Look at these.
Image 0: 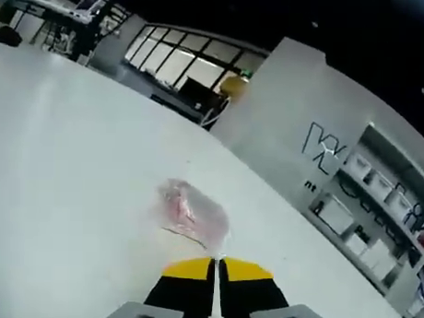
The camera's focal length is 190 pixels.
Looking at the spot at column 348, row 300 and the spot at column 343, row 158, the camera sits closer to the spot at column 348, row 300.
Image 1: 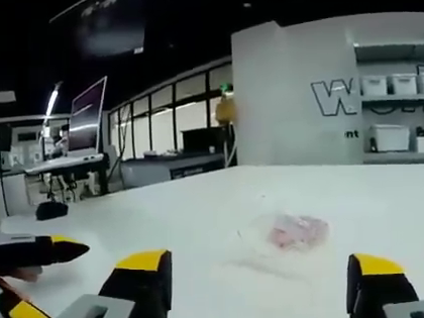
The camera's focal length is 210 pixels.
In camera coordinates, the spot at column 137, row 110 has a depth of 230.4 in.
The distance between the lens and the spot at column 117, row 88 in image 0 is 21.0 in.
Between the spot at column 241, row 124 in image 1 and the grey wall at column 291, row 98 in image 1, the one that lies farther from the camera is the spot at column 241, row 124 in image 1.
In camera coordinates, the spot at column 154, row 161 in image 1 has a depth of 100.3 in.
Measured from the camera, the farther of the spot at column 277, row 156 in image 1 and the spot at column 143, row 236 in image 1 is the spot at column 277, row 156 in image 1.
